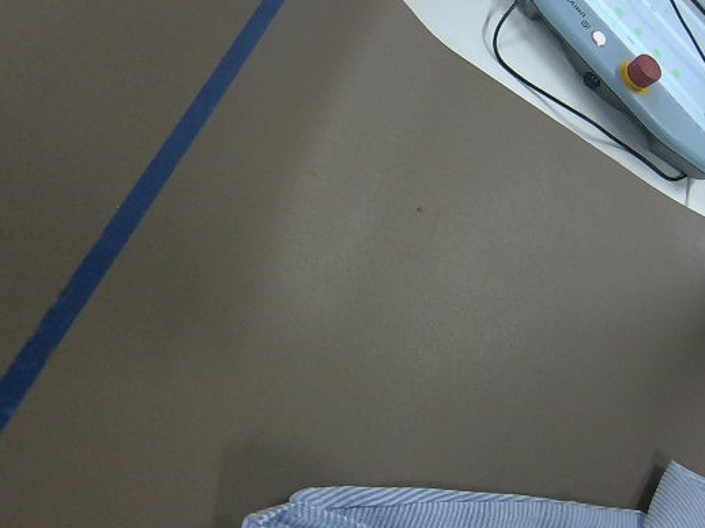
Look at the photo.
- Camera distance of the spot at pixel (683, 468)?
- 34.6 cm
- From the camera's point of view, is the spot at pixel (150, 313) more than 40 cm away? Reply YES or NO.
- NO
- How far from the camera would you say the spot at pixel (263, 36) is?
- 33.0 cm
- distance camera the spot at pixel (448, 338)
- 31.5 cm
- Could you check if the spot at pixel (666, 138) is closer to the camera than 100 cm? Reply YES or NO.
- YES
